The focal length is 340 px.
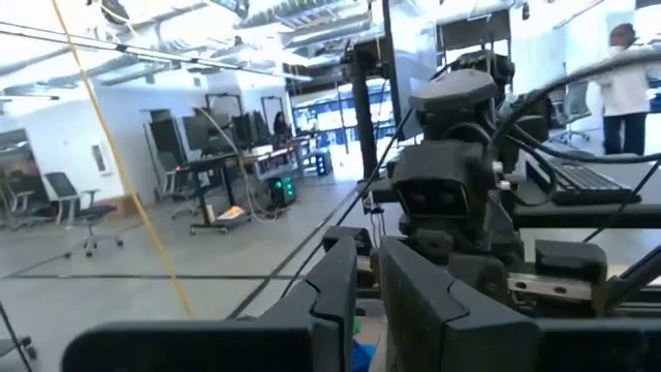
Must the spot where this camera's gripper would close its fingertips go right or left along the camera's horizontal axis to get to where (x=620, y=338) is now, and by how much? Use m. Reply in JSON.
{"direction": "right", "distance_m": 0.020}

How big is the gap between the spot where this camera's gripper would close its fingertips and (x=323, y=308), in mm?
49

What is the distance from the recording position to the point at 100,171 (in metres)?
5.83

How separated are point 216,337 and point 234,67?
6.46 m

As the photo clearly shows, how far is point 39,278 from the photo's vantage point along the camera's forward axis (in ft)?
11.96

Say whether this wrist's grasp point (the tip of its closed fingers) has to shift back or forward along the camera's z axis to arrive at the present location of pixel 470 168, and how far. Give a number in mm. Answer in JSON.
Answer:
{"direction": "forward", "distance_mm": 95}

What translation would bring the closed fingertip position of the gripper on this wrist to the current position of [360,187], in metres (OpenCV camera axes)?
(0.076, -0.025, 0.925)

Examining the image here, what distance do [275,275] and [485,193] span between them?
2.81m

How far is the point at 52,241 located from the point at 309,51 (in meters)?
5.13

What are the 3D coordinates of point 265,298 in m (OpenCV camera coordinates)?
(-0.508, 0.822, 2.527)

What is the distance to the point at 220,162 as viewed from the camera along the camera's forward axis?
431.7 centimetres

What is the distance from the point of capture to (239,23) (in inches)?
194.17

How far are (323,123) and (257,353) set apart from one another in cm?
604.7

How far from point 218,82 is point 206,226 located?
3.10 m

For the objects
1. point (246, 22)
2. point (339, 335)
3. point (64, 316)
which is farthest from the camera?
point (246, 22)

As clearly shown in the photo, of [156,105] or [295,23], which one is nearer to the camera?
[295,23]

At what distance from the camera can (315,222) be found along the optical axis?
4.10m

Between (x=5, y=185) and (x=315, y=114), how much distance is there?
204.06 inches

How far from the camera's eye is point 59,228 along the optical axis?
5.43 meters

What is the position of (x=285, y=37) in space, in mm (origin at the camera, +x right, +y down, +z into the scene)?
(-820, -2617, 5752)

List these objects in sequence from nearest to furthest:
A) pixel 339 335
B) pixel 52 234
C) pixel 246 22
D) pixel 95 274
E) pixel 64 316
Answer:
pixel 339 335 → pixel 64 316 → pixel 95 274 → pixel 246 22 → pixel 52 234

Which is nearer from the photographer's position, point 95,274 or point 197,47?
point 95,274

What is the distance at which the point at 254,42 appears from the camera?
5789 millimetres

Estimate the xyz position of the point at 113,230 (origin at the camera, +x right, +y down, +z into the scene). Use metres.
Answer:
(-3.408, 0.644, 5.138)

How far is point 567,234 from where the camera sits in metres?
0.76

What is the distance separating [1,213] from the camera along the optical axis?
5.34m

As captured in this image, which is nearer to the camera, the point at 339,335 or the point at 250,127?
the point at 339,335
